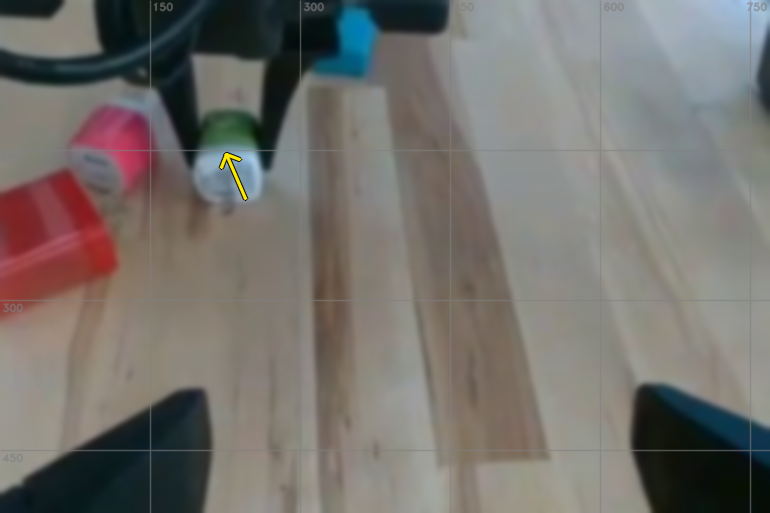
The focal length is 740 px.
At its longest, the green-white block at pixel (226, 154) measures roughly 4.5 cm.
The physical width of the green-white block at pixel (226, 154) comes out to 3.0 cm.
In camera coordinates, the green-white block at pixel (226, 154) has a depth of 33.2 cm.
